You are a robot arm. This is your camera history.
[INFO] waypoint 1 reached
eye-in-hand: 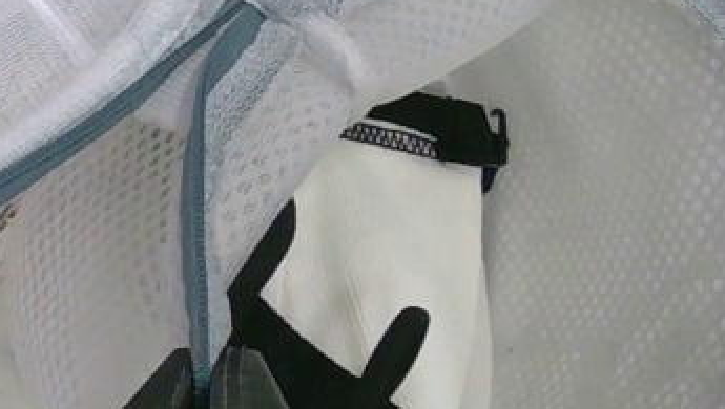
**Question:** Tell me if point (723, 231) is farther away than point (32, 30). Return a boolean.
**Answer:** true

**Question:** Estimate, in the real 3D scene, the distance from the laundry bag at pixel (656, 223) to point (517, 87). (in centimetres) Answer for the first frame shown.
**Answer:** about 4.4 centimetres

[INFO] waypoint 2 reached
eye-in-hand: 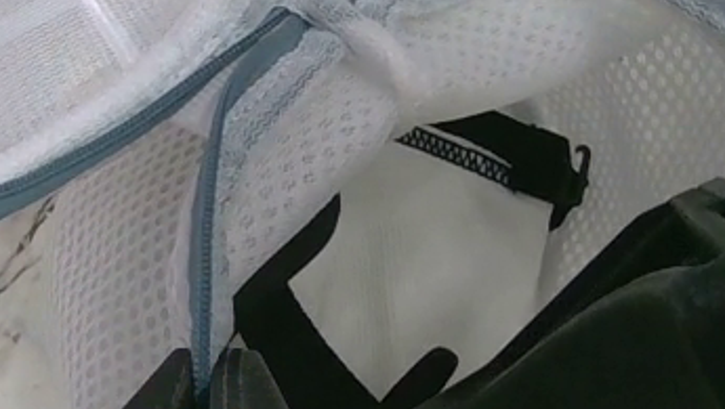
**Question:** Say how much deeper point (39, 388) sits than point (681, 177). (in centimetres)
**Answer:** about 3.6 centimetres

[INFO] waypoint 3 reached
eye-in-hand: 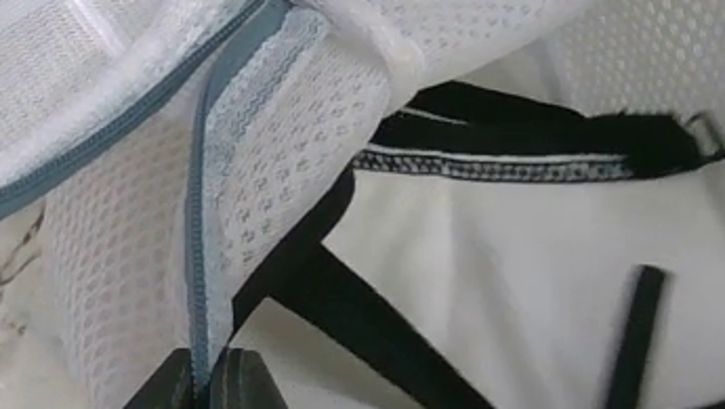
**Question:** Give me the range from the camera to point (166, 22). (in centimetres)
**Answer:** about 16.5 centimetres

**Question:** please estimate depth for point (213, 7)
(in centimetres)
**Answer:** about 16.7 centimetres

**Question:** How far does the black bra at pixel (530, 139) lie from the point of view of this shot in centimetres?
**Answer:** about 19.2 centimetres

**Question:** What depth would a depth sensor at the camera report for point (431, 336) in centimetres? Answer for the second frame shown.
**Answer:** about 22.5 centimetres

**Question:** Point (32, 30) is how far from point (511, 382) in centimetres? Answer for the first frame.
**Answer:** about 14.1 centimetres

